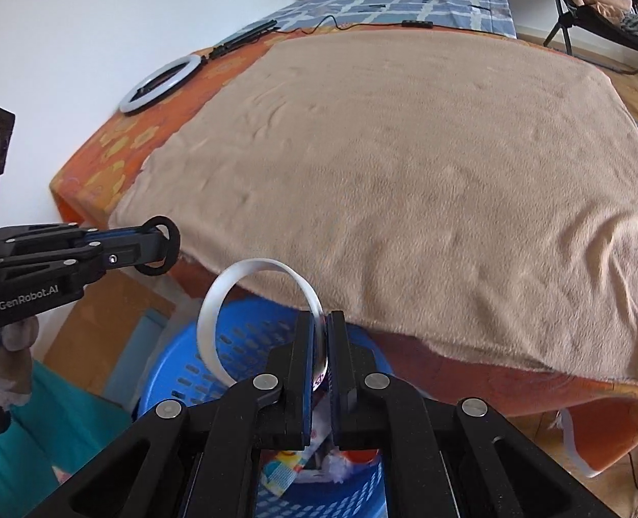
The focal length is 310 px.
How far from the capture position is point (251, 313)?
29.3cm

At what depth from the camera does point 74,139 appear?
23.60 inches

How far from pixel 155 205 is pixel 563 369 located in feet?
1.327

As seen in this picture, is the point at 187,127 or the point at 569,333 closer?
the point at 569,333

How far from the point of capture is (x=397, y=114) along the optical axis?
303 mm

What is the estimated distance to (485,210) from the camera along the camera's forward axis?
8.47 inches

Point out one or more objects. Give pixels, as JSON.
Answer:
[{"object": "white tape ring", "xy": [258, 308]}]

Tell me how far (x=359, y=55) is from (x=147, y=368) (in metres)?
0.695

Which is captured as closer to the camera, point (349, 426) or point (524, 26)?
point (349, 426)

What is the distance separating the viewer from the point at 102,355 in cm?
60.0

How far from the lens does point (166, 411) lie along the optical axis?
68mm

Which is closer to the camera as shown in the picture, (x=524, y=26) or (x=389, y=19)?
(x=389, y=19)

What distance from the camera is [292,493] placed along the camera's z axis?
33.1 centimetres

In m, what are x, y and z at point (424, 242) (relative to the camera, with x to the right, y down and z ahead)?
(0.075, -0.011, 0.215)

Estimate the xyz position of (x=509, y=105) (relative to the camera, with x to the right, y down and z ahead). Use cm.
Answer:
(22.0, -17.2, 27.9)

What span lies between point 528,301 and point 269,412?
181mm

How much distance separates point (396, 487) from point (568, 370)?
172 millimetres

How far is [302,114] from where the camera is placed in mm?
341
